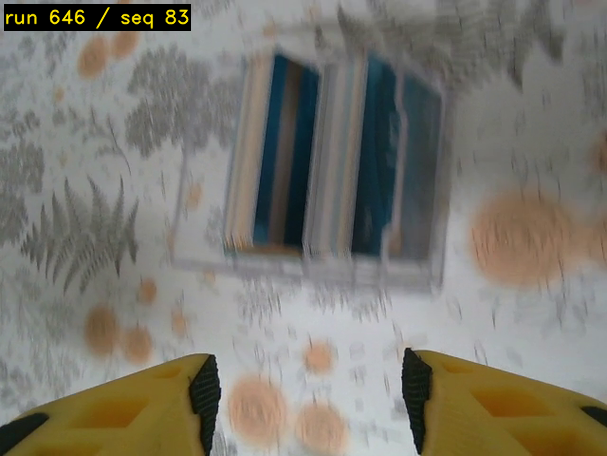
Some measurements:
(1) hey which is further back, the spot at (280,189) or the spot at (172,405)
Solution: The spot at (280,189).
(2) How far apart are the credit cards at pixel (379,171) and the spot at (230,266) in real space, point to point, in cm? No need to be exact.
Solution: 13 cm.
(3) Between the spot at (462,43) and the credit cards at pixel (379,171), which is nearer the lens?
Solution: The credit cards at pixel (379,171).
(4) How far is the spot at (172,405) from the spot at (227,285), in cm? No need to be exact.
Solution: 18 cm.
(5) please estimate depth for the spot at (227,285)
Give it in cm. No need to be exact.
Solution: 24 cm.
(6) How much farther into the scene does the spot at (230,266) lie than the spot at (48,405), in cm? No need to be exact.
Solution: 17 cm.
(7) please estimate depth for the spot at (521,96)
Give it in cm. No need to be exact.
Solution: 18 cm.
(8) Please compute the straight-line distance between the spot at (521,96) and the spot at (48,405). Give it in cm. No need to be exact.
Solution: 21 cm.
